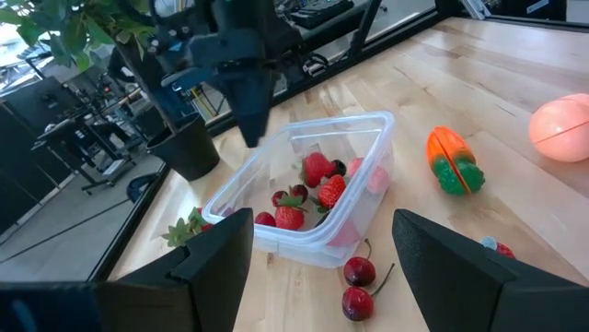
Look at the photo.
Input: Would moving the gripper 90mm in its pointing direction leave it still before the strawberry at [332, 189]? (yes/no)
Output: yes
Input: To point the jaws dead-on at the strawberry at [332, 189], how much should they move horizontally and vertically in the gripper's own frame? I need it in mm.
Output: right by 24mm, down by 64mm
